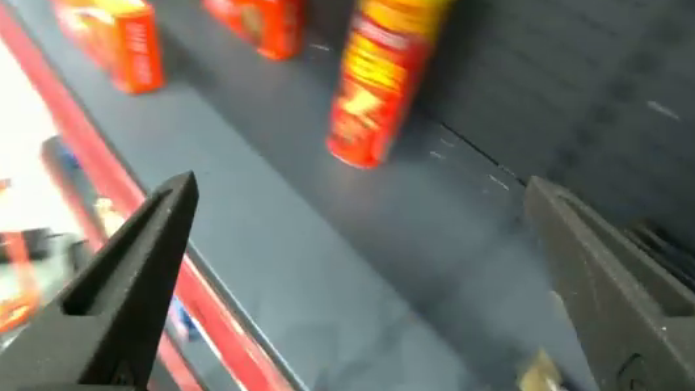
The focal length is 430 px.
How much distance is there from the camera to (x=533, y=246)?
1.489 ft

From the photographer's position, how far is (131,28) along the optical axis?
0.433 metres

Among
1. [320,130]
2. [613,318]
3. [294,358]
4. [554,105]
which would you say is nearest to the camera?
[613,318]

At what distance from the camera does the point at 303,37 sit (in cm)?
58.3

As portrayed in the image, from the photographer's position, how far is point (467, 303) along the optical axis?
39.2cm

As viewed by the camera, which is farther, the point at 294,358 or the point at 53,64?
the point at 53,64

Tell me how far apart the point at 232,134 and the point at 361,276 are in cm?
21.2

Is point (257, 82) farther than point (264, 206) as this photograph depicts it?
Yes

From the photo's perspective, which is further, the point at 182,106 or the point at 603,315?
the point at 182,106

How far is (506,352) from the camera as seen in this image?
14.50 inches

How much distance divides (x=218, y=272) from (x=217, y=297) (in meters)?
0.022

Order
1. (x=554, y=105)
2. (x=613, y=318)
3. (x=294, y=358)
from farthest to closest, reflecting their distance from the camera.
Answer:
(x=554, y=105) → (x=294, y=358) → (x=613, y=318)

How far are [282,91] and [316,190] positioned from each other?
0.159 m

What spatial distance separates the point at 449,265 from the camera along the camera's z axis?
41.6cm

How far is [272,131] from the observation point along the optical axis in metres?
0.483

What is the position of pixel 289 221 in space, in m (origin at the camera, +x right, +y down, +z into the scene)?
(-0.057, 0.025, 0.412)

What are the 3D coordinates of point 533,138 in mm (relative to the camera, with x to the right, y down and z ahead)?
(187, -58, 437)

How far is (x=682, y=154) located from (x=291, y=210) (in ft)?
1.114

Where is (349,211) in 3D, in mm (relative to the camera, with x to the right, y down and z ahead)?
(1, 17, 434)

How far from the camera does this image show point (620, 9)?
33.8 centimetres

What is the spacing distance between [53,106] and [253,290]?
0.311 meters

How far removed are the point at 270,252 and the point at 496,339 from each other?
21.3 cm

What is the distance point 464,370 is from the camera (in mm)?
350
